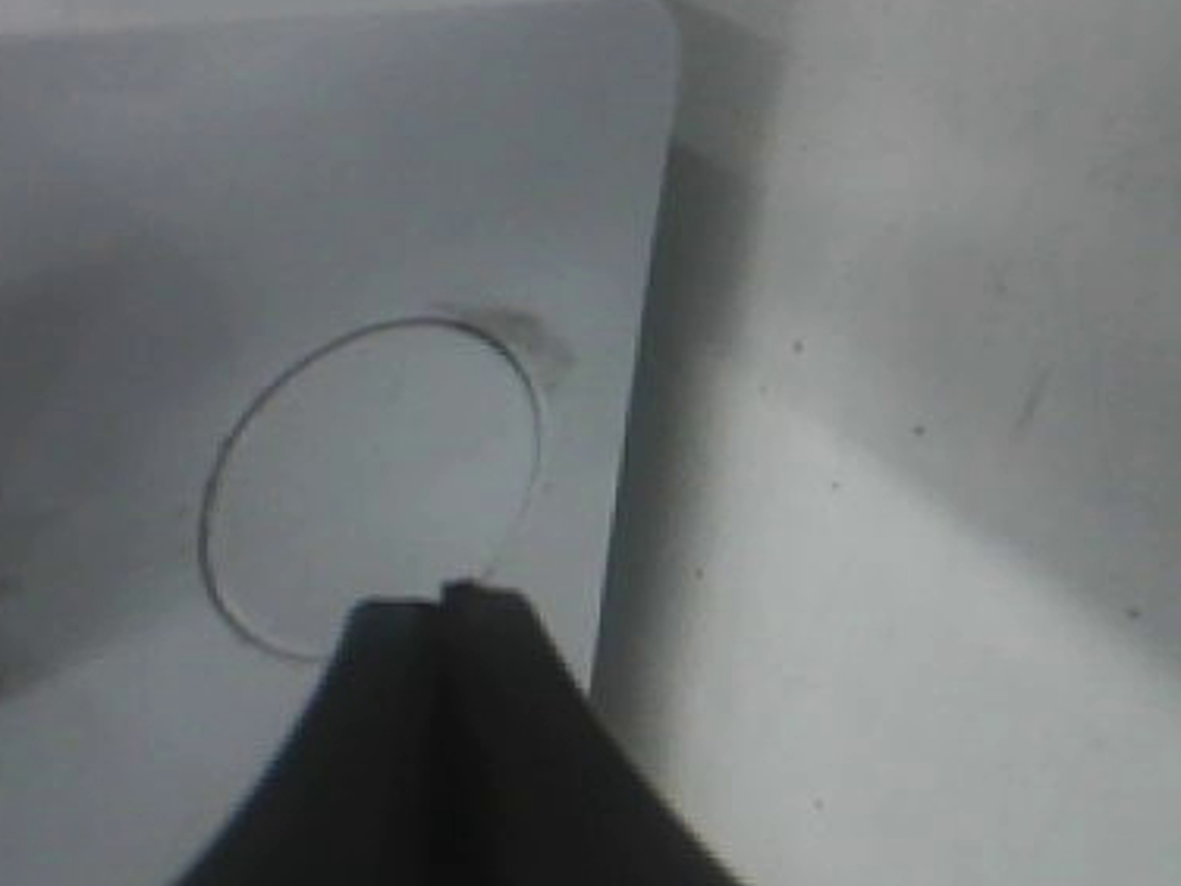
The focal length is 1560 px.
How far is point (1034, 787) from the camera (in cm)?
14.0
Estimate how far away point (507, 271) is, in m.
0.145
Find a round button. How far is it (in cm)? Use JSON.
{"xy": [372, 485], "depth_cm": 14.6}
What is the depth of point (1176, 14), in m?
0.119
